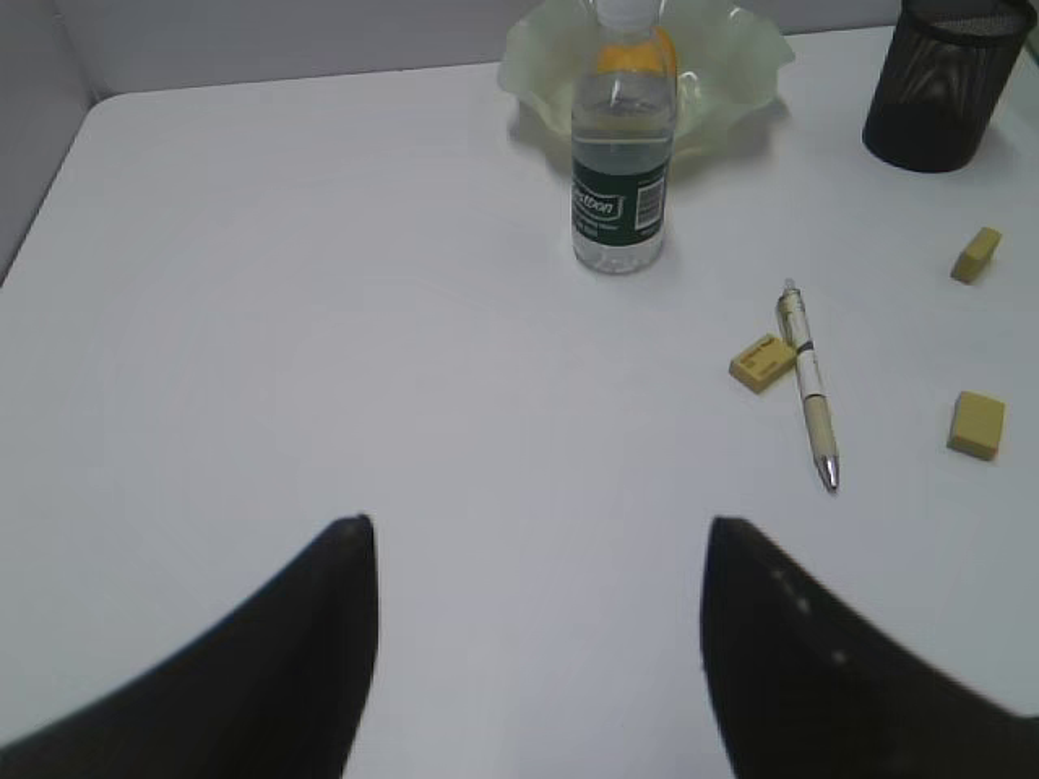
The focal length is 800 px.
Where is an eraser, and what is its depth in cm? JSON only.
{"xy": [770, 356], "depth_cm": 44.4}
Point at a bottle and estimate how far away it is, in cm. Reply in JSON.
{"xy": [622, 129], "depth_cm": 43.6}
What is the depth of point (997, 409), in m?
0.413
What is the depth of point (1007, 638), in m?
0.345
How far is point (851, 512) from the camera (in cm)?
38.8
